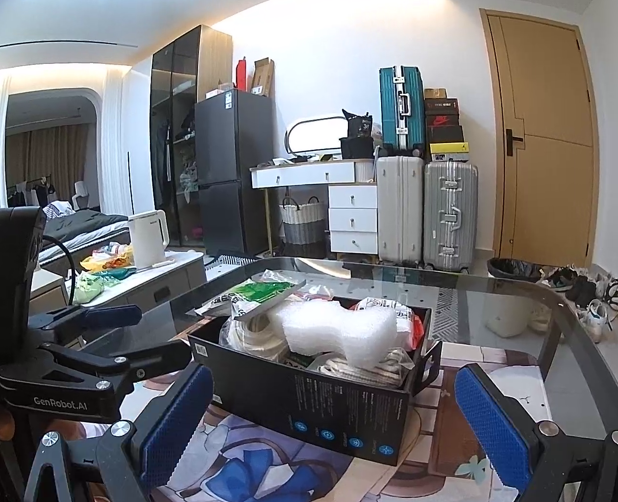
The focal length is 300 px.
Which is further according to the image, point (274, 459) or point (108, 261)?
point (108, 261)

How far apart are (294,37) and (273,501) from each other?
308.0 cm

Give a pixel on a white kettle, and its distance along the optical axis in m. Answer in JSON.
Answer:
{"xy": [147, 237], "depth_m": 1.090}

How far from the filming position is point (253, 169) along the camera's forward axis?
2.284 meters

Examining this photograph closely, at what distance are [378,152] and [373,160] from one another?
65 millimetres

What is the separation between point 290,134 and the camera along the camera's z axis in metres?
2.452

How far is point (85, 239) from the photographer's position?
1499mm

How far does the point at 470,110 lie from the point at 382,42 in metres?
0.918

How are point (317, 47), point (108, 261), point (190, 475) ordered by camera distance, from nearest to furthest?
point (190, 475) → point (108, 261) → point (317, 47)

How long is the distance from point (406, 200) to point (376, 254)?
0.436m

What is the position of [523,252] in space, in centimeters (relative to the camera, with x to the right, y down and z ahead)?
(167.8, -3.3, 189.2)

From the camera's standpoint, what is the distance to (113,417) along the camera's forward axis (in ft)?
0.317

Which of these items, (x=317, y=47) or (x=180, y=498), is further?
(x=317, y=47)

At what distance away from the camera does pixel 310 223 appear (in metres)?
2.208

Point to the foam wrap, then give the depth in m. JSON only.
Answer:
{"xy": [339, 330], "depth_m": 0.170}

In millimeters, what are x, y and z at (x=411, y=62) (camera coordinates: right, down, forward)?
(769, -1550, 1920)

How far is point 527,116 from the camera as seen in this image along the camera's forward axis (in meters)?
1.617

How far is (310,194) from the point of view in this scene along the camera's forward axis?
2532 millimetres

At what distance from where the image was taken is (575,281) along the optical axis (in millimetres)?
1205
